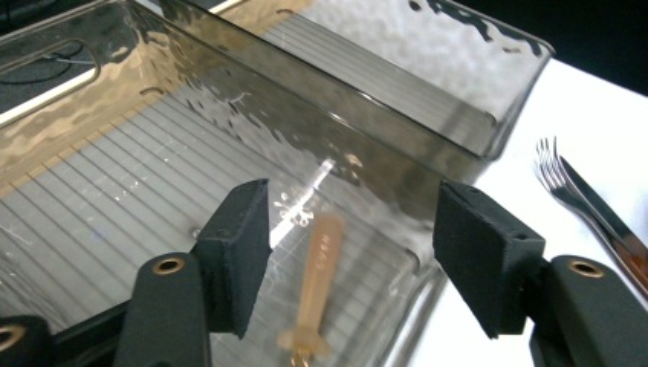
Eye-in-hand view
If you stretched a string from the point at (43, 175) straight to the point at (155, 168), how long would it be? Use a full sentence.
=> The Euclidean distance from the point at (43, 175) to the point at (155, 168) measures 7.0 centimeters.
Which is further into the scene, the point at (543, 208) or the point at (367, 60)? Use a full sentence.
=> Checking the point at (543, 208) against the point at (367, 60), the farther from the camera turns out to be the point at (367, 60).
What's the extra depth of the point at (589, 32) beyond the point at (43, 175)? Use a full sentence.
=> The distance from the camera to the point at (589, 32) exceeds that to the point at (43, 175) by 24.2 centimeters.
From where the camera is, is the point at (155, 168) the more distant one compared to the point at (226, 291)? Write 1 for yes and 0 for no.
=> 1
